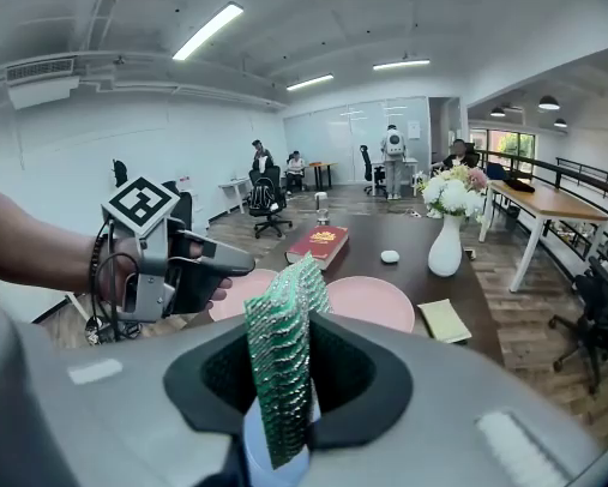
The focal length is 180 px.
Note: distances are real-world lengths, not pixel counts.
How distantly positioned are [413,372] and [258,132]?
544.9cm

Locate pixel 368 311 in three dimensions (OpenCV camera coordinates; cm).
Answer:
(16.7, 17.6, 45.1)

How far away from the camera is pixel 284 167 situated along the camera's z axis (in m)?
5.34

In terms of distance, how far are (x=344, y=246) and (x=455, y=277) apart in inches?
16.40

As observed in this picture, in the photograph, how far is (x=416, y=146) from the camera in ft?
12.43

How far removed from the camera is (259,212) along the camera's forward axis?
2.43 meters

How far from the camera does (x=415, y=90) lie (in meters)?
3.16

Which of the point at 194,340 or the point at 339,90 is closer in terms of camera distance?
the point at 194,340

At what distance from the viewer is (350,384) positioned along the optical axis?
0.239 feet

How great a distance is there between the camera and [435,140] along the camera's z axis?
3674mm

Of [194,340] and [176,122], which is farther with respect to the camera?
[176,122]

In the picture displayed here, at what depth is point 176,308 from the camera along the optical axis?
0.650ft

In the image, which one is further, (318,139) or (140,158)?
(318,139)

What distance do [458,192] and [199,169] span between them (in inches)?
157.38

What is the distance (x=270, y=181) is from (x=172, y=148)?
2.14 meters

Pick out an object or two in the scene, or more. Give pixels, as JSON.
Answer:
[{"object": "blue plate", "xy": [268, 462]}]

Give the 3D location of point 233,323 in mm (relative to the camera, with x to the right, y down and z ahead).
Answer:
(-35, 41, 85)

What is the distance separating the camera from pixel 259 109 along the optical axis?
13.943 feet
